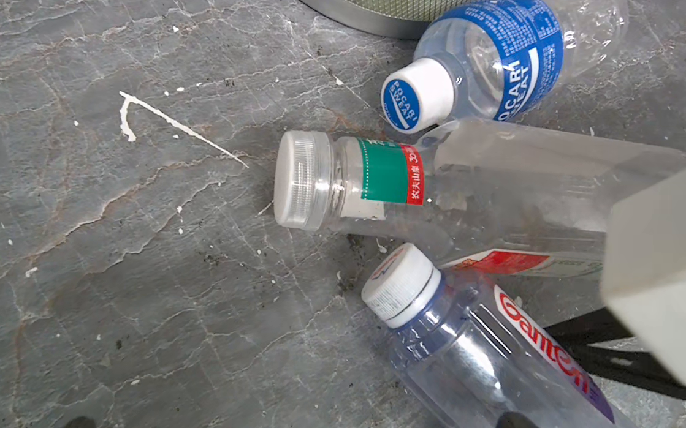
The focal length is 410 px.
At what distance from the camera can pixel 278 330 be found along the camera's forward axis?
185 mm

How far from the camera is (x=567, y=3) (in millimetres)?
238

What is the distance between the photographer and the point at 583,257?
0.193 metres

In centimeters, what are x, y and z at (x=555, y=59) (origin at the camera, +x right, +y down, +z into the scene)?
(10.7, -7.4, 22.3)

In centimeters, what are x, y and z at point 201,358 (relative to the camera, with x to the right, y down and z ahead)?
(-6.1, 5.7, 16.9)

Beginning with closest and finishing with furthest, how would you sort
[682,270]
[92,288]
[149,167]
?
[682,270] < [92,288] < [149,167]

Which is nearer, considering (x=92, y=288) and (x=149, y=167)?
(x=92, y=288)

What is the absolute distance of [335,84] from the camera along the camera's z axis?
0.780ft

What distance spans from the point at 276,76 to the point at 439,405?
17.0cm

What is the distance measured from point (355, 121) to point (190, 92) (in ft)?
0.300

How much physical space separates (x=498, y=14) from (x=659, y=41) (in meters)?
0.263

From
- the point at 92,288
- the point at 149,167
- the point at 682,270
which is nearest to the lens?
the point at 682,270

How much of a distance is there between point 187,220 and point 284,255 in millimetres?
48

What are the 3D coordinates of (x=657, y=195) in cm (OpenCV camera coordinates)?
(6.6, -0.4, 9.6)

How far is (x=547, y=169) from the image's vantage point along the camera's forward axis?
193mm

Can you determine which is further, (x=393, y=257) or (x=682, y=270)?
(x=393, y=257)

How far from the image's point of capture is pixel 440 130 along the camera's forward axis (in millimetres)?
194

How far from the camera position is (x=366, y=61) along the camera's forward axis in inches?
9.93

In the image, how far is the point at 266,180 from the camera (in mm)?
204

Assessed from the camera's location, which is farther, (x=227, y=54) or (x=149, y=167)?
(x=227, y=54)

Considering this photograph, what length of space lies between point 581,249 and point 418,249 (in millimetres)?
72

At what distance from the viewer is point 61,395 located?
146 mm

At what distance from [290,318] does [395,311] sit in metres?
0.049
